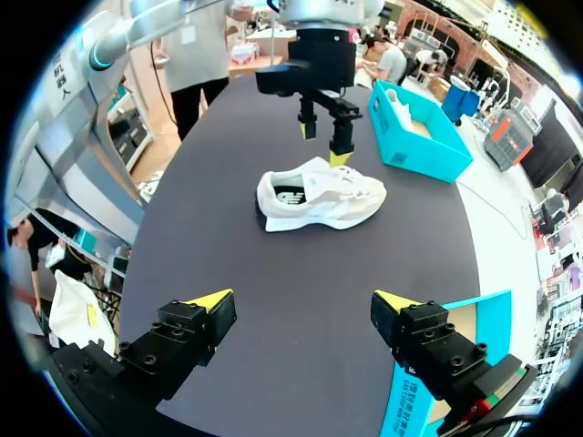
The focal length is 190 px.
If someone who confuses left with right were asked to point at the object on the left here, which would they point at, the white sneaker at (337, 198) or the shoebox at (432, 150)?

the shoebox

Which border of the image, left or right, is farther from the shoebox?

left

